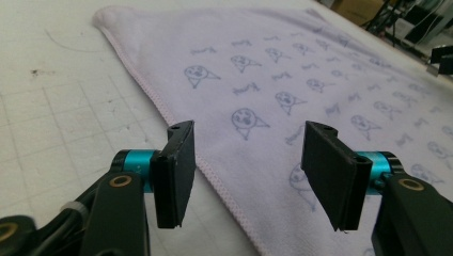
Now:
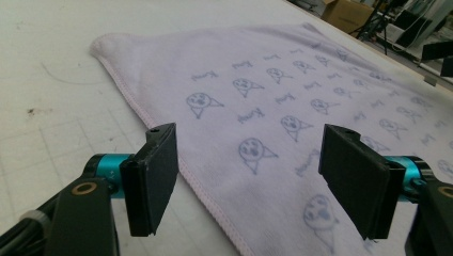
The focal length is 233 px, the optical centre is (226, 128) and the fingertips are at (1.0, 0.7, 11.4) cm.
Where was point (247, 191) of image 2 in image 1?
[237, 154]
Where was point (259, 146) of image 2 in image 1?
[251, 116]
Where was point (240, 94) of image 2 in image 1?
[238, 69]
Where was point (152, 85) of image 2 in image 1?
[152, 56]
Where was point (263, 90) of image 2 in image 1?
[260, 67]
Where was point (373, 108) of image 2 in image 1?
[369, 90]
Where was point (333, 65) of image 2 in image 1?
[333, 49]
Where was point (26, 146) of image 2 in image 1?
[29, 102]
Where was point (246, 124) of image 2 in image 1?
[241, 96]
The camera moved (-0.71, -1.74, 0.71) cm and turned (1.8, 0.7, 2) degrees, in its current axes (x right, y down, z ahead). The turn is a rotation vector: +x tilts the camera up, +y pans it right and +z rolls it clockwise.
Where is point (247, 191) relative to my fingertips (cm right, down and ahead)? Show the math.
Match in image 1: (237, 154)
Lens distortion: small
With the camera's turn undone = (237, 154) rotated by (-1.8, -0.7, -2) degrees = (235, 161)
Parallax in y = 161 − 191 = -30 px
Pixels from centre = 161 − 128 = 33 px
Depth = (focal length × move down − pixels from centre × move ahead) / parallax = (233 × (-1.74) − 33 × 0.71) / (-30) = (-405.42 − 23.43) / (-30) = -428.85 / (-30) = 14.3 cm
Right of the camera = (x − centre x) × depth / focal length = (247 − 226) × 14.3 / 233 = 1.3 cm
Down from the camera = (y − centre y) × depth / focal length = (191 − 128) × 14.3 / 233 = 3.9 cm
Offset = (right, down, depth) − fingertips = (1.3, 3.9, 14.3) − (1.0, 0.7, 11.4) = (0.3, 3.2, 2.9) cm
Between the fingers? no
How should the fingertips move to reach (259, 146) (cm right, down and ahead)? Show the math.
Match in image 1: (251, 116)
Lens distortion: small
With the camera's turn undone = (251, 116) rotated by (-1.8, -0.7, -2) degrees = (248, 123)
Parallax in y = 123 − 146 = -23 px
Pixels from centre = 123 − 128 = -5 px
Depth = (focal length × move down − pixels from centre × move ahead) / parallax = (233 × (-1.74) − (-5) × 0.71) / (-23) = (-405.42 − (-3.55)) / (-23) = -401.87 / (-23) = 17.5 cm
Right of the camera = (x − centre x) × depth / focal length = (259 − 226) × 17.5 / 233 = 2.5 cm
Down from the camera = (y − centre y) × depth / focal length = (146 − 128) × 17.5 / 233 = 1.4 cm
Offset = (right, down, depth) − fingertips = (2.5, 1.4, 17.5) − (1.0, 0.7, 11.4) = (1.5, 0.7, 6.1) cm
Between the fingers? no
